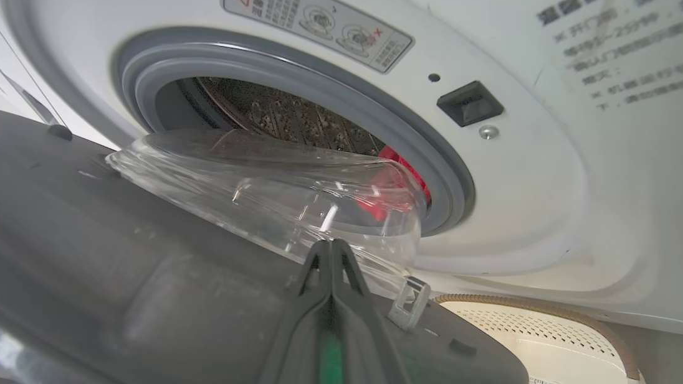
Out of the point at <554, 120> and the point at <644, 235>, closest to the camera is the point at <554, 120>.
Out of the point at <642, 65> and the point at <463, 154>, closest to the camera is the point at <642, 65>.
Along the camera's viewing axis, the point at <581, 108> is 12.2 cm out.
